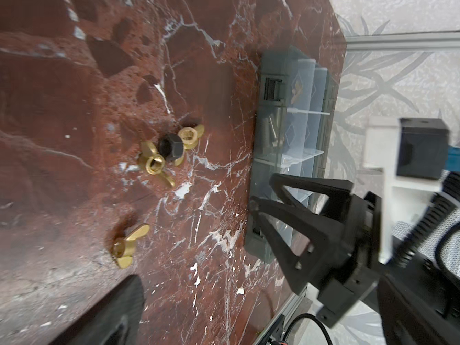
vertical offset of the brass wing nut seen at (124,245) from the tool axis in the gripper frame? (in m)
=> The gripper's vertical error to the brass wing nut seen at (124,245), expressed in its own frame, is 0.055 m down.
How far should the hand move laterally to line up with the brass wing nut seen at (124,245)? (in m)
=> For the brass wing nut seen at (124,245): 0.109 m to the left.
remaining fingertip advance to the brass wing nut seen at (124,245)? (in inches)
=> Looks like 2.9 in.
